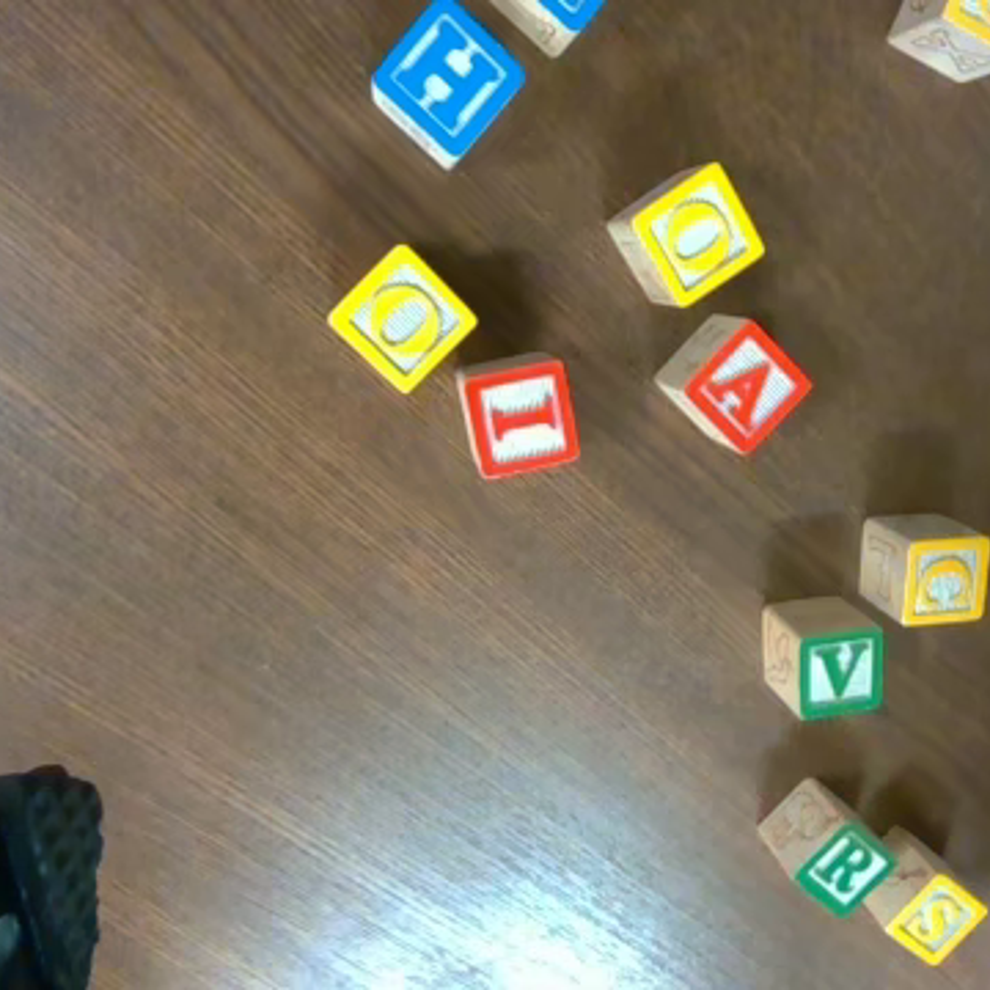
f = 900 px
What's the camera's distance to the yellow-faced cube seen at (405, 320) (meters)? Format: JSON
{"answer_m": 0.249}
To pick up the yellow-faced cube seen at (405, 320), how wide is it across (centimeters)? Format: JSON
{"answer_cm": 3.0}
